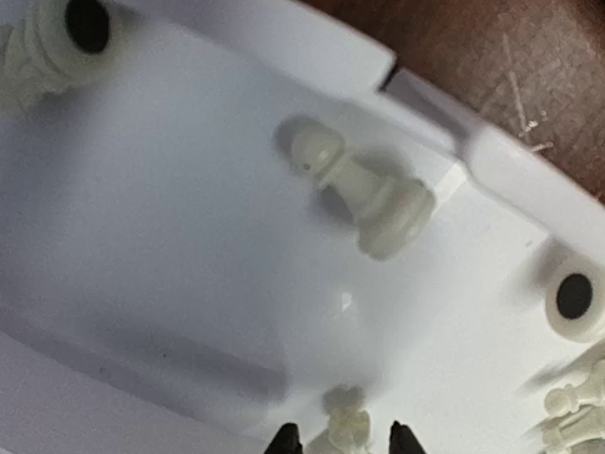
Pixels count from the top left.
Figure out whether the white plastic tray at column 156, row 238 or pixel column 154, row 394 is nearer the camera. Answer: white plastic tray at column 156, row 238
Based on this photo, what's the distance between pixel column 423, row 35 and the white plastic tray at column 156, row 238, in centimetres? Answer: 6.3
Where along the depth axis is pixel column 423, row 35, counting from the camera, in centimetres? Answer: 6.5
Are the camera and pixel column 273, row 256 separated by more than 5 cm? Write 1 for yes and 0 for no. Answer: 1
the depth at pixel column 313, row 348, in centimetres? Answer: 9.4
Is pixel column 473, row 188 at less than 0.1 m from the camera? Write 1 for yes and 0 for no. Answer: 1
